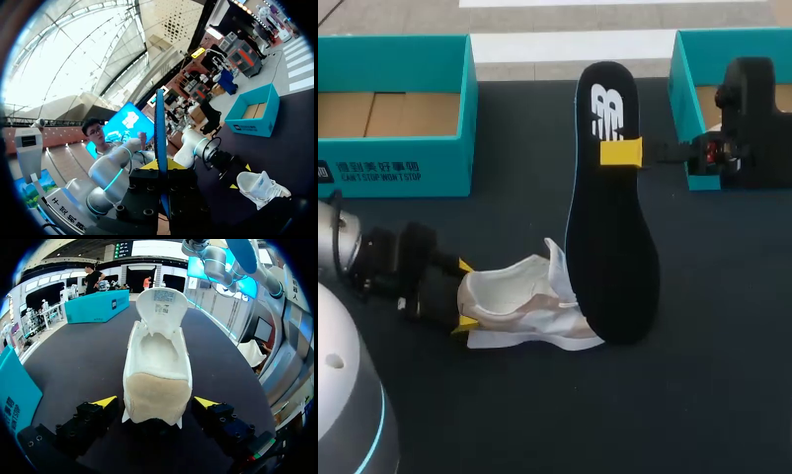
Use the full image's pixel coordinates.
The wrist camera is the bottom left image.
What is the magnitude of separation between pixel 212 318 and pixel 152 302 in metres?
4.78

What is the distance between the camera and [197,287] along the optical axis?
15.954 ft

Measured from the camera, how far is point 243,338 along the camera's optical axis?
1.36 metres

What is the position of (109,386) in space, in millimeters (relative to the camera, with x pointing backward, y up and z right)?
(-188, -55, -93)

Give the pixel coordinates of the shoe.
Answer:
(157, 356)

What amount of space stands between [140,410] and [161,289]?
0.15 metres

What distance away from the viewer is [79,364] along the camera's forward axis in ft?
0.72

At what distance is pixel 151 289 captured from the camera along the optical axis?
0.13 meters

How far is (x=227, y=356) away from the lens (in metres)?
0.32

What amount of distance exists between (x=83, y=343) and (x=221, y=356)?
1.580 ft

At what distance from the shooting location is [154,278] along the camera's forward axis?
5356 millimetres

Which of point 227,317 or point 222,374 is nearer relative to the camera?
point 222,374

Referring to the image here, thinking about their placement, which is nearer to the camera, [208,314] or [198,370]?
[198,370]

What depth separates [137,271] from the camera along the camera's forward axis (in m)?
4.88

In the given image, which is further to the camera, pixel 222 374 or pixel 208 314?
pixel 208 314

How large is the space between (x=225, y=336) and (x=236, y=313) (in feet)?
11.10

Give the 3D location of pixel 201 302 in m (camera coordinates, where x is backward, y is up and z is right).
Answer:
(-4.883, 3.270, 2.591)

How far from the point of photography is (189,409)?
0.17 meters
